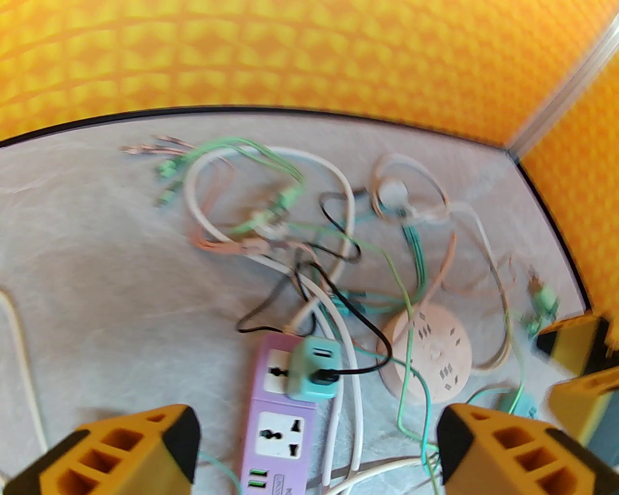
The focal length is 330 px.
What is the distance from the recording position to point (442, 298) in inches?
13.94

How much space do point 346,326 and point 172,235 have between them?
186 millimetres

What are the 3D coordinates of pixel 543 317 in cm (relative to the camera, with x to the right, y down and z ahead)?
(34.6, 8.7, 37.5)

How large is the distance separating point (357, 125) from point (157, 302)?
1.243 feet

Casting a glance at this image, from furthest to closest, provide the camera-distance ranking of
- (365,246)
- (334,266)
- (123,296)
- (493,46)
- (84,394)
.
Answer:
(493,46) → (365,246) → (334,266) → (123,296) → (84,394)

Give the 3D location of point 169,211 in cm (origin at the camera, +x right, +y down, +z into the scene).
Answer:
(-13.9, -4.6, 30.0)

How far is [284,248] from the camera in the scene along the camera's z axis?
31.0 cm

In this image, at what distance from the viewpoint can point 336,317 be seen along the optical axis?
0.281 metres

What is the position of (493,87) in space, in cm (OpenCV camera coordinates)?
(35.6, -33.0, 47.9)

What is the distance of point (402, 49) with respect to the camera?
1.269ft

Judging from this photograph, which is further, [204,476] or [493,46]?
[493,46]

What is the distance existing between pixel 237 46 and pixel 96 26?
0.614 feet

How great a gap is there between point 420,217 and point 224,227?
0.243 m

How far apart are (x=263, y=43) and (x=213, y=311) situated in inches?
12.77

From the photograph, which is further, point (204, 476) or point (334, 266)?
point (334, 266)

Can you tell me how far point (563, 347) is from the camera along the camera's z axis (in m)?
0.187

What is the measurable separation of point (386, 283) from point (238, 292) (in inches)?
6.09

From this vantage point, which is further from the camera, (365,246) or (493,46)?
(493,46)

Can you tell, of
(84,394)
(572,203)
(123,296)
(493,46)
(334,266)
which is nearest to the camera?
(84,394)

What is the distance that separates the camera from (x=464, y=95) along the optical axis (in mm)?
492

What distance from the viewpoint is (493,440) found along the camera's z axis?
0.060 metres

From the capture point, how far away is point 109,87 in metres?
0.306

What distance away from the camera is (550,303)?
389 millimetres
